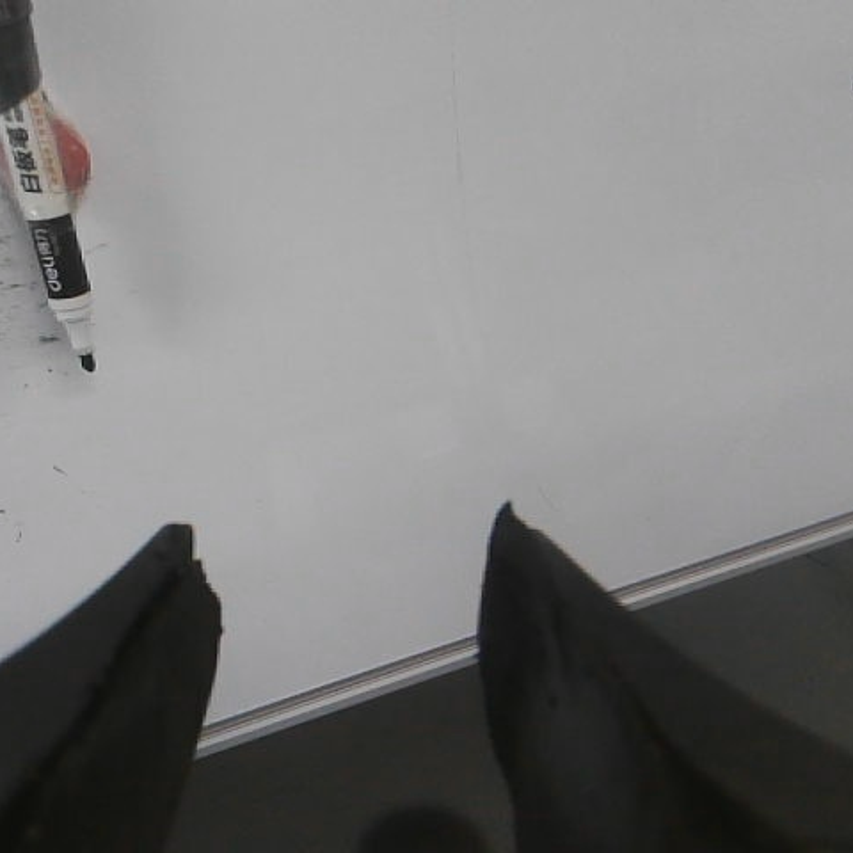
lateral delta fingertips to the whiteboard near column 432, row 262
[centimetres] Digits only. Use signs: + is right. 3.6
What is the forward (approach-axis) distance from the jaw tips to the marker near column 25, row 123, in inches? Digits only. 7.6
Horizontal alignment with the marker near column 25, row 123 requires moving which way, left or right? left
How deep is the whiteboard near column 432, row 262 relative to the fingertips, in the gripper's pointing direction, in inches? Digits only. 10.0
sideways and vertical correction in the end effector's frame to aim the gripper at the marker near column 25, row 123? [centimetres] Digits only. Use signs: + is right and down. -10.0, -5.3
